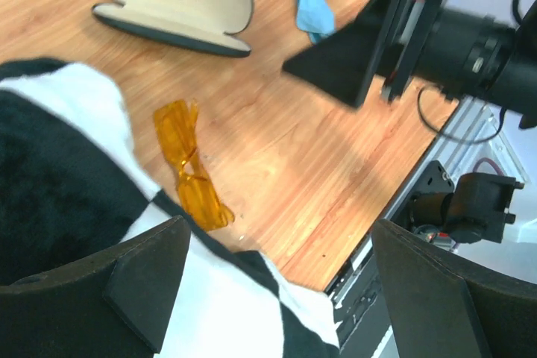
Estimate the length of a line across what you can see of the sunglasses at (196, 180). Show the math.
Actual span: about 14.3 cm
Edges: (170, 103), (214, 230)
Apparent span = sqrt((214 - 170)^2 + (230 - 103)^2) = 134 px
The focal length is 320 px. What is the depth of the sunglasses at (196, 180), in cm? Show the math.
Distance from the camera = focal length * actual span / apparent span = 320 * 14.3 / 134 = 34.1 cm
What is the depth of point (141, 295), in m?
0.100
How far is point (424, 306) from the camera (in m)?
0.095
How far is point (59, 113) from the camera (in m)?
0.226
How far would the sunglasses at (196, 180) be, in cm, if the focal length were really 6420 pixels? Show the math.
Distance from the camera = focal length * actual span / apparent span = 6420 * 14.3 / 134 = 685.1 cm
